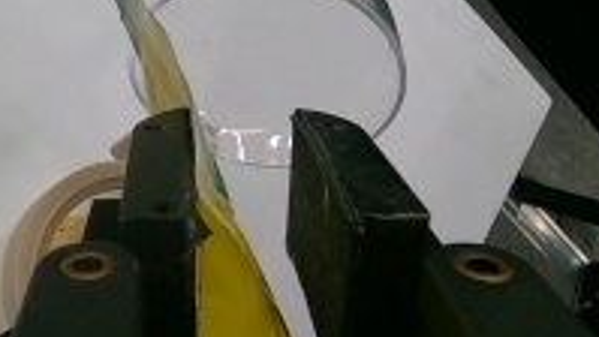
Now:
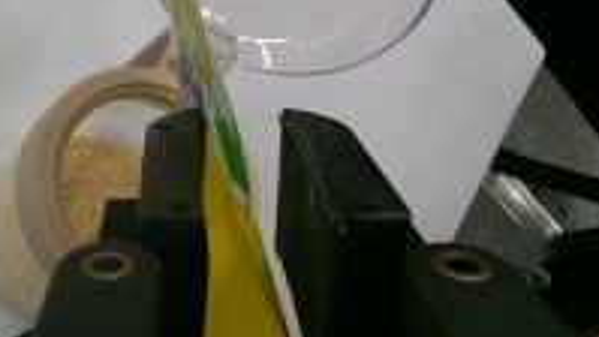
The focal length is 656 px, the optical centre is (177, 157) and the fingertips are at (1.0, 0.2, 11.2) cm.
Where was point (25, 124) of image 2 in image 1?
[22, 204]
